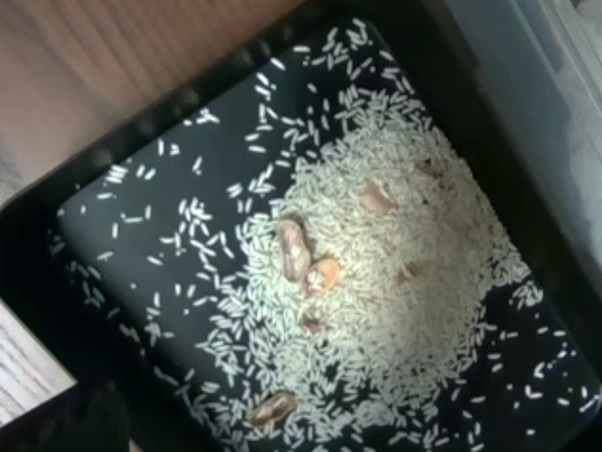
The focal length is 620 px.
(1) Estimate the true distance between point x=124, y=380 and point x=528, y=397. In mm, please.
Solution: Estimated: 195 mm.
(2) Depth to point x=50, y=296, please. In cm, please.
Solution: 26.6 cm.
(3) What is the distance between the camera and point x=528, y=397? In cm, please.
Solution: 31.2 cm.
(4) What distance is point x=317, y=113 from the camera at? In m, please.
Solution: About 0.269 m from the camera.
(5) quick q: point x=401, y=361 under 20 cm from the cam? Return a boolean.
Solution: false
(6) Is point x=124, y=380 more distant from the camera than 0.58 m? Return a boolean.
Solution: false
